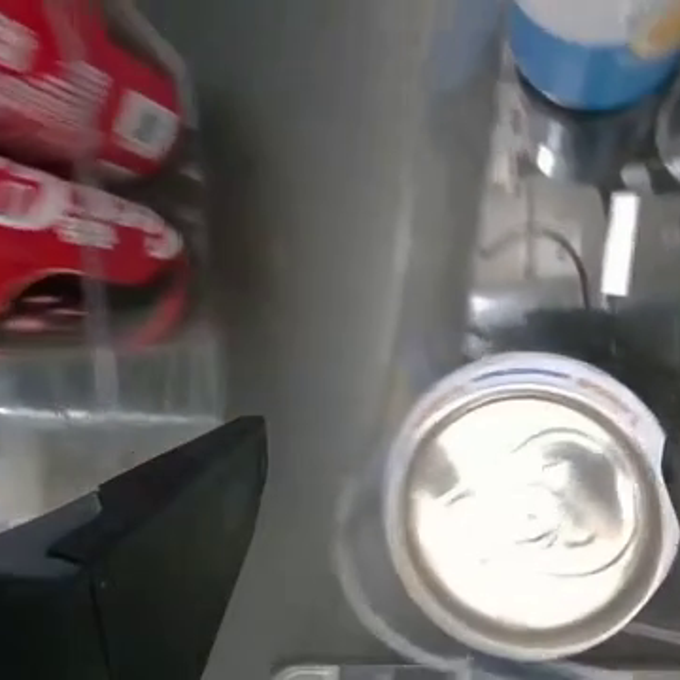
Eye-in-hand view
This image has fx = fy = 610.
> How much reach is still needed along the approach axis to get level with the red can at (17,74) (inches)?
Roughly 4.3 inches ahead of the tips.
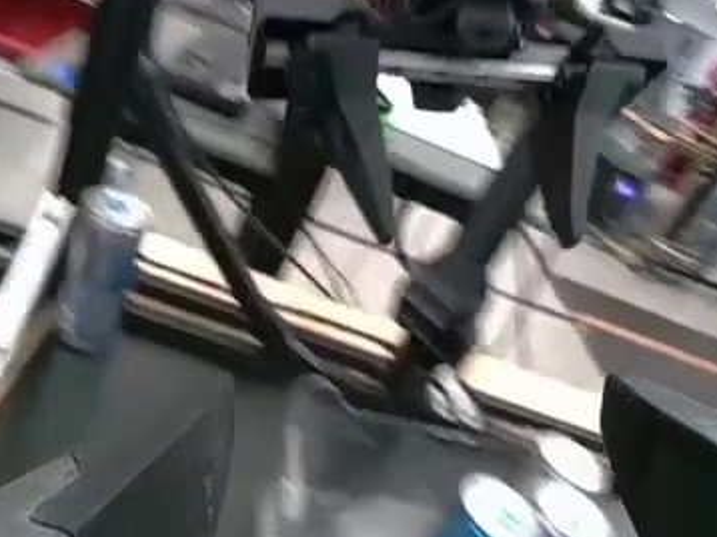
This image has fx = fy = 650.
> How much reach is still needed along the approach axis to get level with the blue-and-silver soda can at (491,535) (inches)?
Roughly 8.7 inches ahead of the tips.
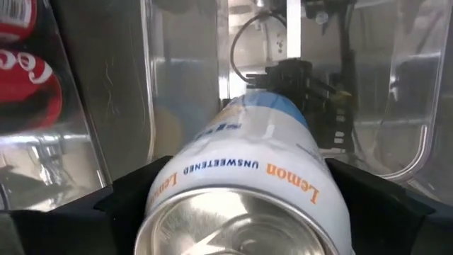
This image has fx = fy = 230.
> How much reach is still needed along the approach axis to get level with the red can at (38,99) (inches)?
Roughly 3.1 inches ahead of the tips.
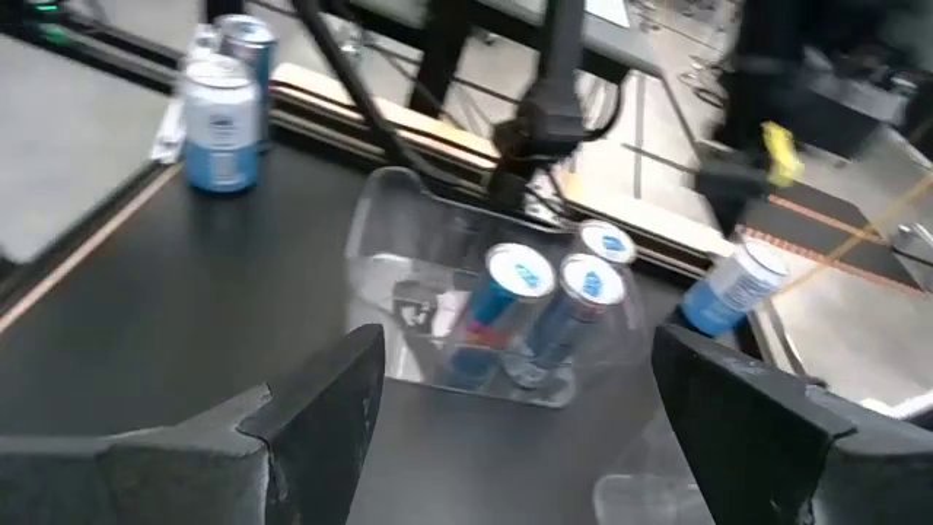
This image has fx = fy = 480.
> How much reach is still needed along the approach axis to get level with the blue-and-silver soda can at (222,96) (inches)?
Roughly 13.6 inches ahead of the tips.
